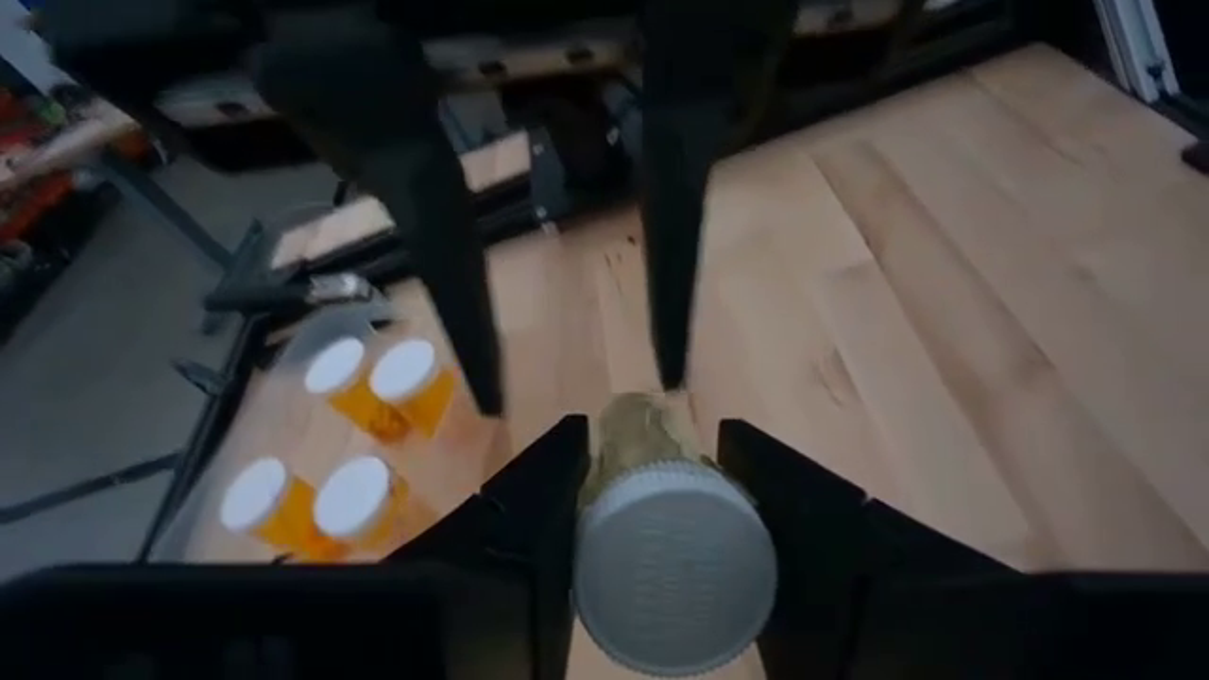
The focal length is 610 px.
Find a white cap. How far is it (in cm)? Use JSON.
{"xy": [673, 544], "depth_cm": 7.3}
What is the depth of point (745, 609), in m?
0.074
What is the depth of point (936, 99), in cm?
47.5
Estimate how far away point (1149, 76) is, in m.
0.399
